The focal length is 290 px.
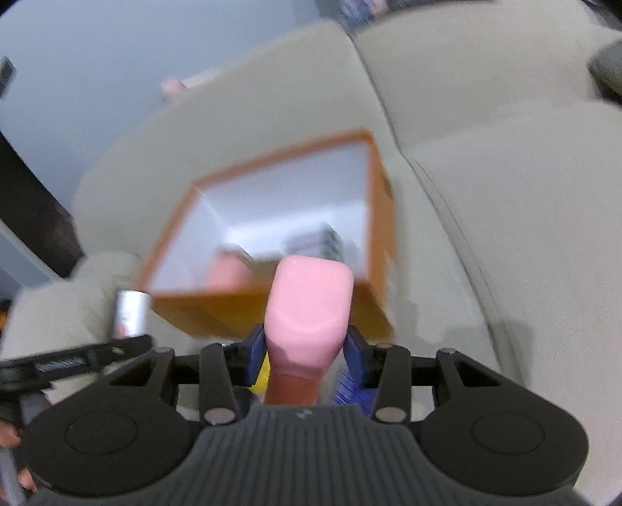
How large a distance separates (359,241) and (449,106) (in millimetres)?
363

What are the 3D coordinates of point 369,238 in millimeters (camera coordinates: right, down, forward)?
(48, -17, 219)

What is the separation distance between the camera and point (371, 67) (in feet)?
1.486

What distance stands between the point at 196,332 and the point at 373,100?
50.6cm

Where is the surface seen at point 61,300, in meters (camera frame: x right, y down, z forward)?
(-0.557, 0.090, 0.471)

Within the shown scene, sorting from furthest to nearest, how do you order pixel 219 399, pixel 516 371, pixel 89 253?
1. pixel 89 253
2. pixel 516 371
3. pixel 219 399

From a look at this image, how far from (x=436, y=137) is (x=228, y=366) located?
1.865ft

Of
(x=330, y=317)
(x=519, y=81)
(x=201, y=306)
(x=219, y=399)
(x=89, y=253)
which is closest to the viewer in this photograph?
(x=219, y=399)

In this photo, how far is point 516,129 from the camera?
39.7cm

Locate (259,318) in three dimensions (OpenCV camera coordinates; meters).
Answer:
(-0.049, 0.058, 0.284)

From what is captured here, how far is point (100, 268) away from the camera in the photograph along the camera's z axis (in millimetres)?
678

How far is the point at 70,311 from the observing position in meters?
0.465

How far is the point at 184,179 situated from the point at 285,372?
60.3 centimetres

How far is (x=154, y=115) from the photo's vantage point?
0.554 m

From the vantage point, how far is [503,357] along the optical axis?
0.721ft

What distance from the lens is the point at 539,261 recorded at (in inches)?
9.73

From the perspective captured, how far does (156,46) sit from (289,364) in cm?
87.3

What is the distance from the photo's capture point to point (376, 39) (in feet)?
1.384

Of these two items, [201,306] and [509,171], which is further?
[509,171]

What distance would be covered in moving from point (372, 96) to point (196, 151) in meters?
0.386

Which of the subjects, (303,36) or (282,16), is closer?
(303,36)

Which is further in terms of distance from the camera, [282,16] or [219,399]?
[282,16]

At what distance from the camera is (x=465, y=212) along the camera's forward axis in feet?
1.106
